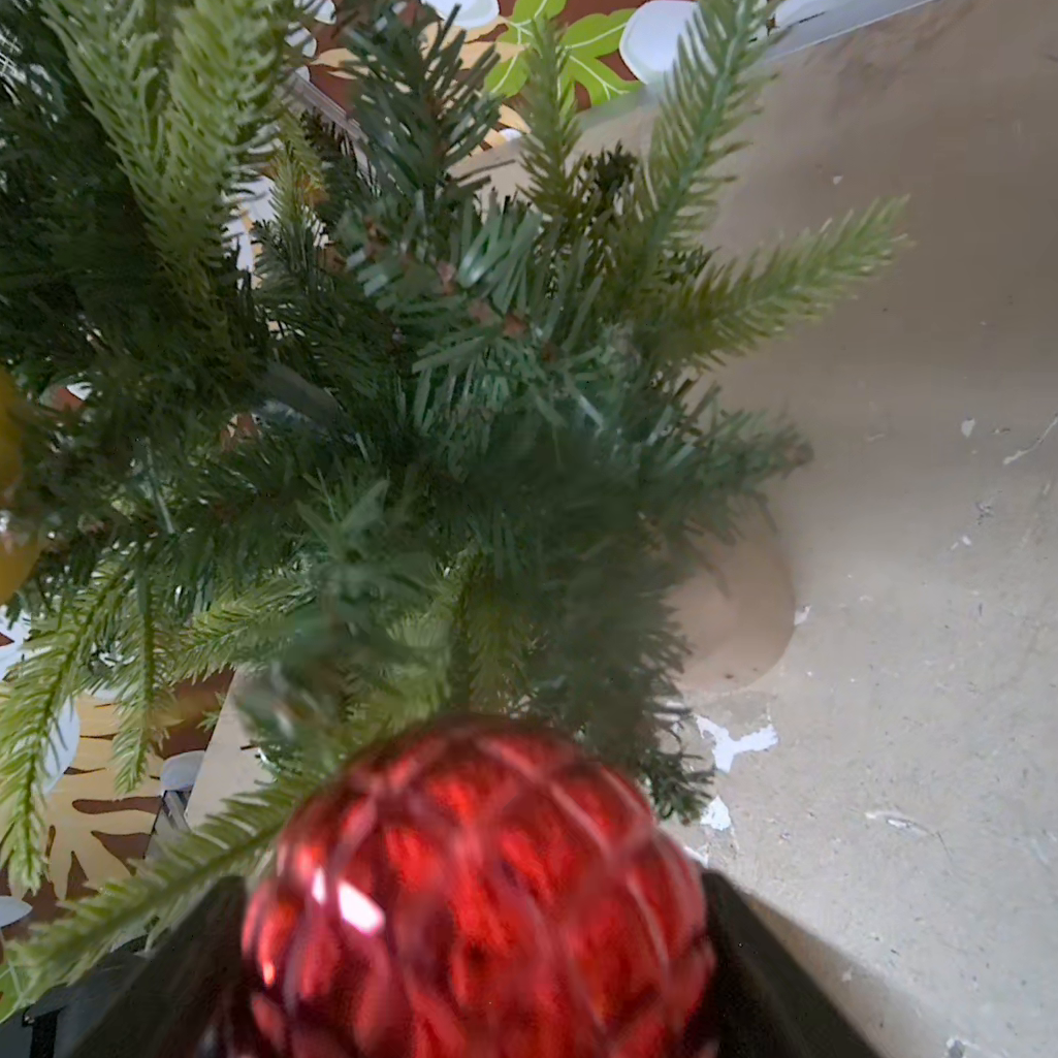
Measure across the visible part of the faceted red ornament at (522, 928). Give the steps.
Actual size: about 5.0 cm
Edges: (244, 928), (705, 928)
Apparent size = 705 - 244 = 461 px
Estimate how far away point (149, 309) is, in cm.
16.8
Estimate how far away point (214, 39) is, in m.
0.109
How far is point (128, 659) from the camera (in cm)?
20.7
